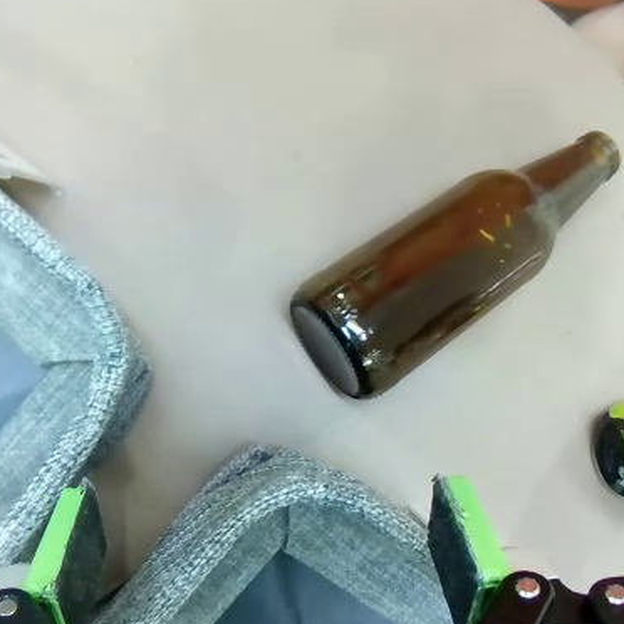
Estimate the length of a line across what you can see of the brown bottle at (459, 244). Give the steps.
Real size ~ 5.2 cm
Opposite edges: (431, 202), (498, 303)
Size in the image = sqrt((498 - 431)**2 + (303 - 202)**2) = 121 px
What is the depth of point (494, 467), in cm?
27.5
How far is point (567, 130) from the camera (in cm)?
31.0
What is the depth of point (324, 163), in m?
0.284
